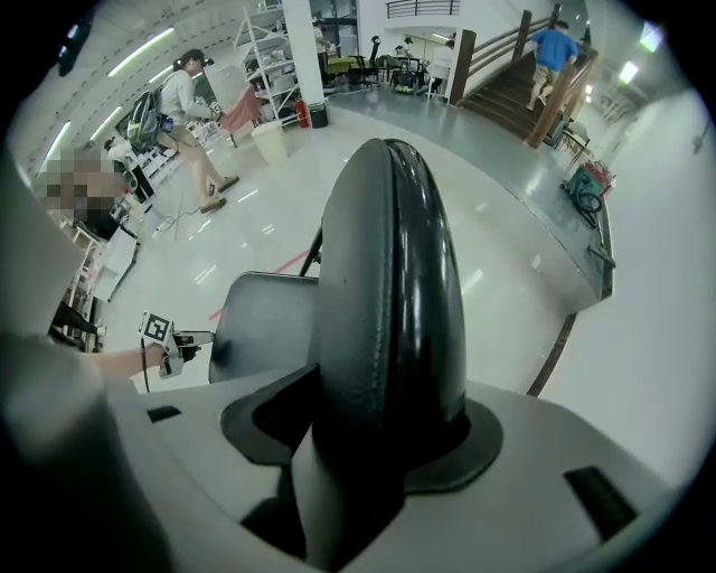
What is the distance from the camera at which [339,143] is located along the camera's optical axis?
154.3cm

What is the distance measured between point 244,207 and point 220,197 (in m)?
0.355

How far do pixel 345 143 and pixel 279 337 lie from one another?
202.9 centimetres

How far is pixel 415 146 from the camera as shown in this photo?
1141 millimetres

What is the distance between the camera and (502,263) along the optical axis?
35.30 inches

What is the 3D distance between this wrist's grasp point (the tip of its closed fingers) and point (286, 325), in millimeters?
360

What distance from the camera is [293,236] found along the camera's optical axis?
1.042 metres

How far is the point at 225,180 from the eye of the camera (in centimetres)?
132.1

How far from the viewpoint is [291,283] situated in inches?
18.14

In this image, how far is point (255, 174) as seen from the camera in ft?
4.675

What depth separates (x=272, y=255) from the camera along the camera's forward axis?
99.2 centimetres

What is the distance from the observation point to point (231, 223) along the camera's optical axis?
3.775 feet

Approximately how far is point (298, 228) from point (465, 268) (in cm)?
108.3

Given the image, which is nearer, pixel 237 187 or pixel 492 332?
pixel 492 332

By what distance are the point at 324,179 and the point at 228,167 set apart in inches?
63.33

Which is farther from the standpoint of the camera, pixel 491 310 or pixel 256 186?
pixel 256 186

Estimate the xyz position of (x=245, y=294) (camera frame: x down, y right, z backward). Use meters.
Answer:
(0.030, -0.350, -0.454)

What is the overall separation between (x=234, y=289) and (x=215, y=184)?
1.689m

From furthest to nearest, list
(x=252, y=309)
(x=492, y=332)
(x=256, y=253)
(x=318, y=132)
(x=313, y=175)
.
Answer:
(x=318, y=132) > (x=313, y=175) > (x=256, y=253) > (x=492, y=332) > (x=252, y=309)

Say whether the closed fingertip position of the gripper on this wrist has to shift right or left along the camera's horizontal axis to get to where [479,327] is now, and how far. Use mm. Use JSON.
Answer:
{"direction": "right", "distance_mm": 624}

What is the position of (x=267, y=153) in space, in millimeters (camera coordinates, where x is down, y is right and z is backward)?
(-1341, -956, -1345)

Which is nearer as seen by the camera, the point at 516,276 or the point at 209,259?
the point at 516,276

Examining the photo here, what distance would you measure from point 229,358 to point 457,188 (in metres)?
1.615

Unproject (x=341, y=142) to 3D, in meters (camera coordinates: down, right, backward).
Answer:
(-1.584, -0.221, -1.555)

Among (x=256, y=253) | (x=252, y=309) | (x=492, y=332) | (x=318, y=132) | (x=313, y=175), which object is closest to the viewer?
(x=252, y=309)

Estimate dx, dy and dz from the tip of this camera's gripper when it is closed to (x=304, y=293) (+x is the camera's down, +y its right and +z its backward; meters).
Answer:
(-0.029, -0.147, -0.339)

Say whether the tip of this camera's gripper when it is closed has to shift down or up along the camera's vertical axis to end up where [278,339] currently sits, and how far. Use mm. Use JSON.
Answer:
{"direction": "down", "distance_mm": 87}
